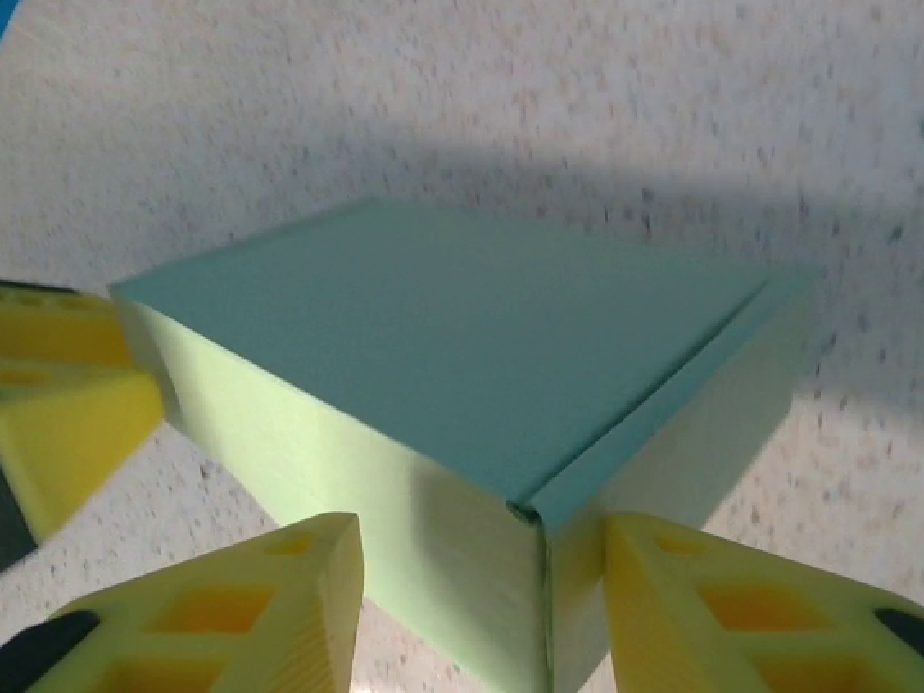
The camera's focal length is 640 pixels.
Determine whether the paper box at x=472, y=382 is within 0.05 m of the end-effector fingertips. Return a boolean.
true

